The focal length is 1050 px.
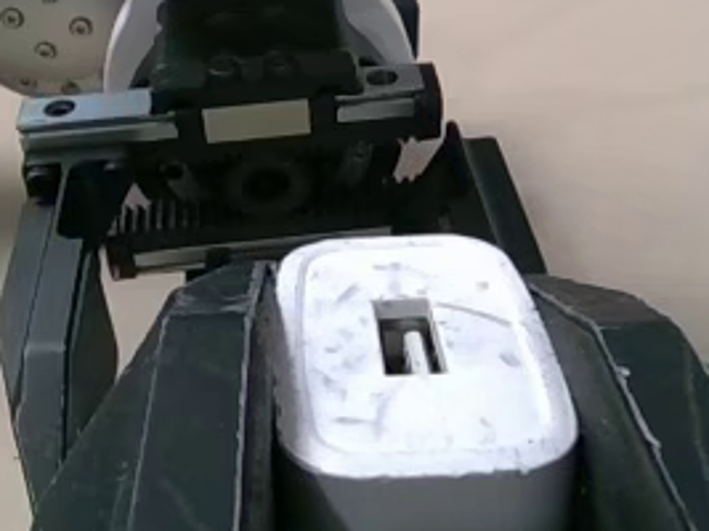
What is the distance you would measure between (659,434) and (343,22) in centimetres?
12.8

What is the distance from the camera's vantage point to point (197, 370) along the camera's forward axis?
0.07 m

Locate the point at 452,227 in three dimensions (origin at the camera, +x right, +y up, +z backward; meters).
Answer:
(0.017, 0.007, -0.187)

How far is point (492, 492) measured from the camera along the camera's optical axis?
7.1 centimetres

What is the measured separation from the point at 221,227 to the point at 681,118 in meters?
0.20

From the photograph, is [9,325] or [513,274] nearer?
[513,274]

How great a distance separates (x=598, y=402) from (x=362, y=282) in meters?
0.02

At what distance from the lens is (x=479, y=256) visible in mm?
91

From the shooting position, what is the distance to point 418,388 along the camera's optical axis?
77 millimetres

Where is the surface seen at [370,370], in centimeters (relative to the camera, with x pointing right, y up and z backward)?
(0.1, -0.8, -7.9)

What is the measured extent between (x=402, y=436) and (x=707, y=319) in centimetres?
17.4

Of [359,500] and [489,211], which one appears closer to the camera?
[359,500]

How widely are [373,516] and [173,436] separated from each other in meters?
0.01

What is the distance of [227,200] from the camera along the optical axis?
0.19 m

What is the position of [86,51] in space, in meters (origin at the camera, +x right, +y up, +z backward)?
(-0.072, 0.057, -0.274)

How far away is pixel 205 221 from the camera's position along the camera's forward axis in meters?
0.19

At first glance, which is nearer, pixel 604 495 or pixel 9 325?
pixel 604 495

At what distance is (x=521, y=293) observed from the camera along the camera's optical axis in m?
0.09

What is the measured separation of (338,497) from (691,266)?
20.0 cm

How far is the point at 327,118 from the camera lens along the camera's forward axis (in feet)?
0.58

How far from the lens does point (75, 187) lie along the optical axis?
6.89 inches
